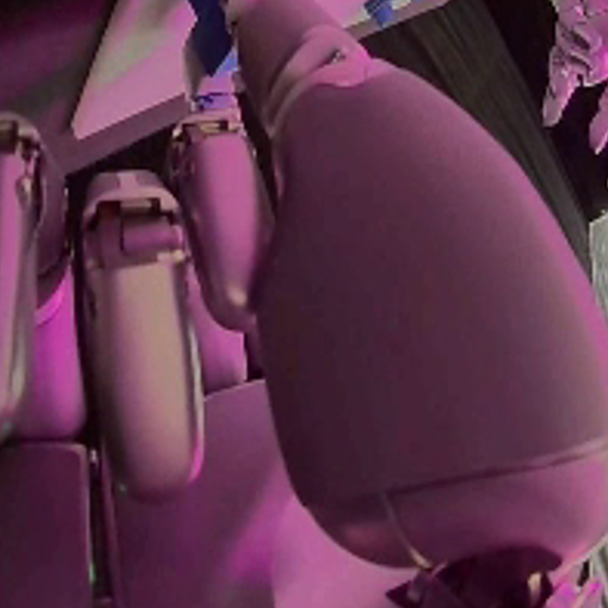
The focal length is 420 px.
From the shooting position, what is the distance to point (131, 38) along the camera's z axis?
11.9cm

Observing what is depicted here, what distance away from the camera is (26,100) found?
0.379ft

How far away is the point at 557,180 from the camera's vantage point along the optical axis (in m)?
2.29

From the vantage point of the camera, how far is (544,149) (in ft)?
7.39

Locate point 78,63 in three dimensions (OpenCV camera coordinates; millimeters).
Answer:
(-79, -61, 120)

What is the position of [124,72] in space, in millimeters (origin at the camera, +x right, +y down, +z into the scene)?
(-70, -67, 139)

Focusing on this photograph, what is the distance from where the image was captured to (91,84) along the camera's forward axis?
0.13 metres

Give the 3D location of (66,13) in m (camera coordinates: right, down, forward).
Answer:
(-0.069, -0.061, 0.093)

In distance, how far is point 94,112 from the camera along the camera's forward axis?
0.15 metres

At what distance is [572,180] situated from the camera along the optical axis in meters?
2.66

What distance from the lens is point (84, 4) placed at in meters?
0.10

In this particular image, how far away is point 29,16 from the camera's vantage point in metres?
0.08
